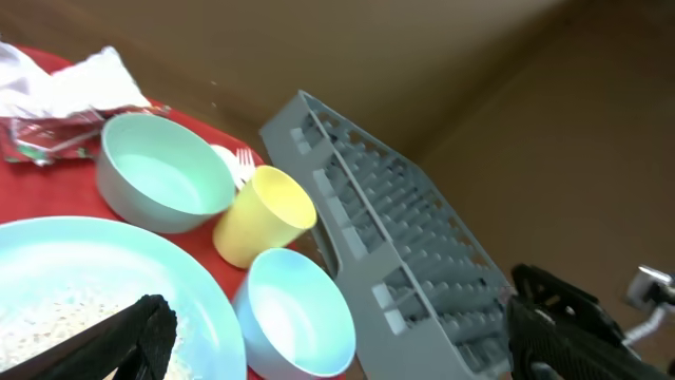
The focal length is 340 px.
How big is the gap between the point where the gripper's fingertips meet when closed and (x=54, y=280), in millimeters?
214

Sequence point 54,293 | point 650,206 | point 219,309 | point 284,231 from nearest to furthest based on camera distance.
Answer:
point 54,293 → point 219,309 → point 284,231 → point 650,206

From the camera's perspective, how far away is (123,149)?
1.013ft

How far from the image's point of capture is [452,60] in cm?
84.1

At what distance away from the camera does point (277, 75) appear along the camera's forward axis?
0.660 metres

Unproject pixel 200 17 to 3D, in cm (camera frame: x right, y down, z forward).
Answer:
(-21.2, -26.8, 52.5)

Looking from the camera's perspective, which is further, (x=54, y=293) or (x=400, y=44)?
(x=400, y=44)

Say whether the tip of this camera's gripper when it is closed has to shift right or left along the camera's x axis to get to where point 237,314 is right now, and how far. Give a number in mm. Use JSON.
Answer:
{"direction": "left", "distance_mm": 81}

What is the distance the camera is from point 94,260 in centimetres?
23.8

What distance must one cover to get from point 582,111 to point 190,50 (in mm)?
853

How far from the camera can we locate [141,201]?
0.848 ft

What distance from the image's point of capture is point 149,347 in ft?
0.275

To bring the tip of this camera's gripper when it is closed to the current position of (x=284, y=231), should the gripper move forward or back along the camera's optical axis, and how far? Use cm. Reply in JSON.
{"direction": "forward", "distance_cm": 20.6}

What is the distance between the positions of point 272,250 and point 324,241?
16.1 centimetres

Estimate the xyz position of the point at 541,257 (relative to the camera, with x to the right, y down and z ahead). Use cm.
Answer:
(45.9, 14.9, 76.7)

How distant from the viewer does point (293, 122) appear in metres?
0.548

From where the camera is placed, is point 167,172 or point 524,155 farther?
point 524,155

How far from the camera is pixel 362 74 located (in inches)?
29.45

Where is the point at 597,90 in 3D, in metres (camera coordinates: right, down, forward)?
(0.606, -0.235, 0.792)

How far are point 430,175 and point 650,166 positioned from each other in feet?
1.580

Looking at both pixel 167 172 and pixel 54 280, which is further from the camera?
pixel 167 172

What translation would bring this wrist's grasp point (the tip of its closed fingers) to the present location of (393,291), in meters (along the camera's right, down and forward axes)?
(0.063, 0.079, 0.287)

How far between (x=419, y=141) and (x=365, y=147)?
0.319 meters

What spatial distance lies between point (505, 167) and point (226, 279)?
0.784 metres

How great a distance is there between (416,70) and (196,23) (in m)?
0.492

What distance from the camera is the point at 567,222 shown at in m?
0.756

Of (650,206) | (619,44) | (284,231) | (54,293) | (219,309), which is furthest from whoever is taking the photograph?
(619,44)
